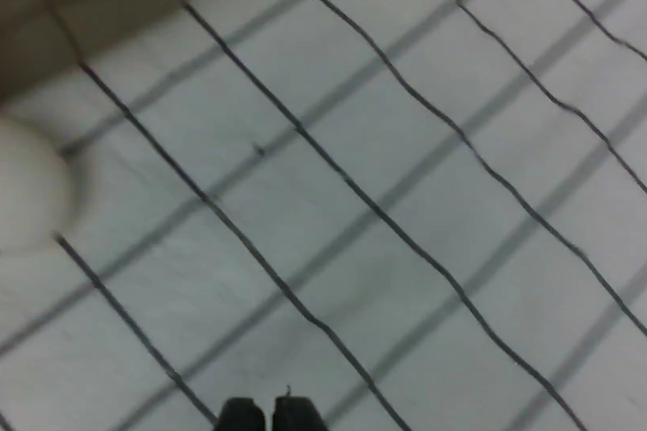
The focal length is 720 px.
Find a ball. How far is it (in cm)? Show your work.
Location: (2, 185)
Edge pixels: (2, 114), (2, 255)
Size in pixels = 255 - 114 = 141 px
Physical size ~ 4.4 cm
Distance from the camera = focal length * physical size / size in pixels = 720 * 4.4 / 141 = 22.5 cm
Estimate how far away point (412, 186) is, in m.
0.295
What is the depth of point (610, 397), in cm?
29.1
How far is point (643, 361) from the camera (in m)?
0.302
